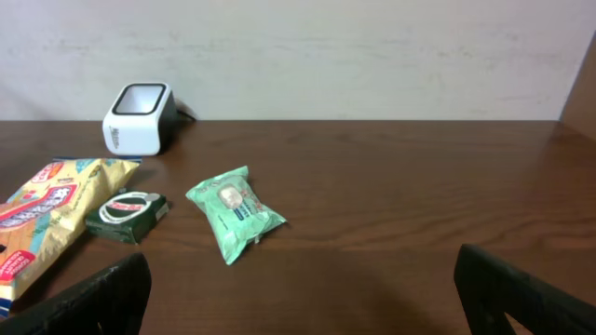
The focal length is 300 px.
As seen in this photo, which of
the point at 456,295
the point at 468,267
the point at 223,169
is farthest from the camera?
the point at 223,169

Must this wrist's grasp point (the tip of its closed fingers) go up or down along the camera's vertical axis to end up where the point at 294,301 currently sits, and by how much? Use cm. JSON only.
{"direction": "down", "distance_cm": 8.4}

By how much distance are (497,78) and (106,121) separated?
2.284ft

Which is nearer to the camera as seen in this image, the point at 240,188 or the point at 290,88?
the point at 240,188

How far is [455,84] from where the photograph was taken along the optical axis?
580 millimetres

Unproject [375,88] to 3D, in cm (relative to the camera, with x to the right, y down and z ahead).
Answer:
(15.5, -15.0, 58.2)

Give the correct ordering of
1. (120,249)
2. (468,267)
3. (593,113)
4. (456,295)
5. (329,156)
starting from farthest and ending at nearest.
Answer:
1. (593,113)
2. (329,156)
3. (120,249)
4. (456,295)
5. (468,267)

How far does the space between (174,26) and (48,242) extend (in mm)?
396

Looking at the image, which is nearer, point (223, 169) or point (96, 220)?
point (96, 220)

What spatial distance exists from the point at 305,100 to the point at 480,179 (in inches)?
12.93

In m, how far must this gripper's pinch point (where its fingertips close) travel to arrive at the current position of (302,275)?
0.205

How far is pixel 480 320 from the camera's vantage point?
84 mm

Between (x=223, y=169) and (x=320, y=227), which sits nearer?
(x=320, y=227)

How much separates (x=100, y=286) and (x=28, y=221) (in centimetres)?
31.6

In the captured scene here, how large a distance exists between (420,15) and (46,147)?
680 millimetres

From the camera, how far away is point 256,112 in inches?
23.69

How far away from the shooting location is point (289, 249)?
1.036 ft

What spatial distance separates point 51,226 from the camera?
293 mm

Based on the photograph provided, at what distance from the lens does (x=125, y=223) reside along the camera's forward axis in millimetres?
314

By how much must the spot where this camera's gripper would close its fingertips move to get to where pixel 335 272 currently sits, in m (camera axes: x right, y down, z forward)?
(0.039, 0.067, 0.196)

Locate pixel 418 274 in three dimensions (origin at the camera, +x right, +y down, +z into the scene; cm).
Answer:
(11.9, 10.4, 28.9)

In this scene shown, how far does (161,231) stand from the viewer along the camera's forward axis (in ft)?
1.111

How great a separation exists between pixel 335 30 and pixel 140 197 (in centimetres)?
41.3

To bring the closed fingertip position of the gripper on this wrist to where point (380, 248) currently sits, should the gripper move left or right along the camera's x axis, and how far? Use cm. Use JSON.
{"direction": "right", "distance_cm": 9.0}

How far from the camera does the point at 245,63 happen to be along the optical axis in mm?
553

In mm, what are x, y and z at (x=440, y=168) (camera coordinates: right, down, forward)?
(221, 4, 456)

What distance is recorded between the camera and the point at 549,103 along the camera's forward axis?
60.4 cm
